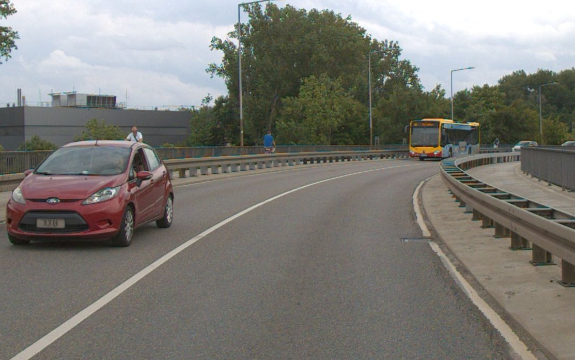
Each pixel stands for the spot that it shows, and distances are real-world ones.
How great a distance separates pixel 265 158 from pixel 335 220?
23317 millimetres

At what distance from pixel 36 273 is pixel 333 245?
168 inches

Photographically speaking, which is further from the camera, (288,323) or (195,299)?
(195,299)

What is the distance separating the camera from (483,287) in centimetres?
844

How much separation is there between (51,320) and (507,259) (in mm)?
5424

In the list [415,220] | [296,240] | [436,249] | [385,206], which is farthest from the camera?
[385,206]

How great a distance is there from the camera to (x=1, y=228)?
13.7 m

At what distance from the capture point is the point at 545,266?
9139mm

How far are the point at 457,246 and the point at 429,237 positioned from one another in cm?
190

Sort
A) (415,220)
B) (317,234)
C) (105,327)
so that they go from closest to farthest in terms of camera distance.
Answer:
(105,327) → (317,234) → (415,220)

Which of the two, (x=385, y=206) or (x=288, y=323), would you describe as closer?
(x=288, y=323)

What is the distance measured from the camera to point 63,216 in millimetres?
11972

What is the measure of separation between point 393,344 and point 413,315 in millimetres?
1069

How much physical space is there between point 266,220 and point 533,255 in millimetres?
6291

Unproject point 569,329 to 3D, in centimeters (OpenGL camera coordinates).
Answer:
(217, -110, -643)

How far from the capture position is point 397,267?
10005mm

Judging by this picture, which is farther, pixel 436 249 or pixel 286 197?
pixel 286 197

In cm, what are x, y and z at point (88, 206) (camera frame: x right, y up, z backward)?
(-282, -35, -1200)

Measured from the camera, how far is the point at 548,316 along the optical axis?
6.87 metres

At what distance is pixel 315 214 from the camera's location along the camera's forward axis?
1669cm

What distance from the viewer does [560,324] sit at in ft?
21.7

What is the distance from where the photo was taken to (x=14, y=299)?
25.5ft

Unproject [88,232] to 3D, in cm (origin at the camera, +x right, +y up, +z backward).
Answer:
(-281, -71, -1195)
